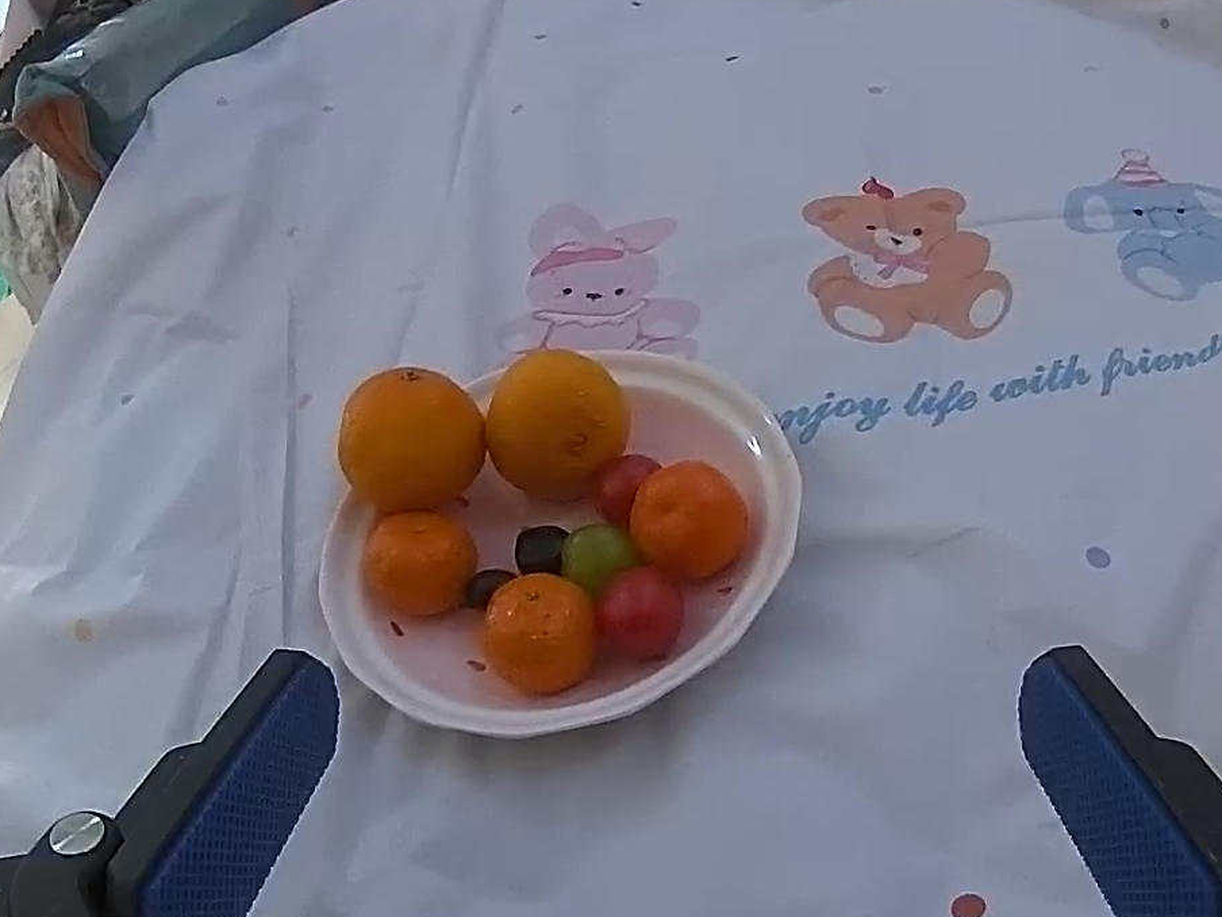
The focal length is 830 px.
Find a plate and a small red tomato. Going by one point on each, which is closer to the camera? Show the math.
Plate: pixel (684, 414), depth ≈ 37.0 cm
Small red tomato: pixel (640, 609), depth ≈ 28.2 cm
Depths: 28.2 < 37.0
Closer to the camera: small red tomato
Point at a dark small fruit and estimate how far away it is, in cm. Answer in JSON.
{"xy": [542, 543], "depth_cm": 32.8}
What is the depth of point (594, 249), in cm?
47.9
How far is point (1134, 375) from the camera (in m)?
0.338
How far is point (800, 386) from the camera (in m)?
0.374
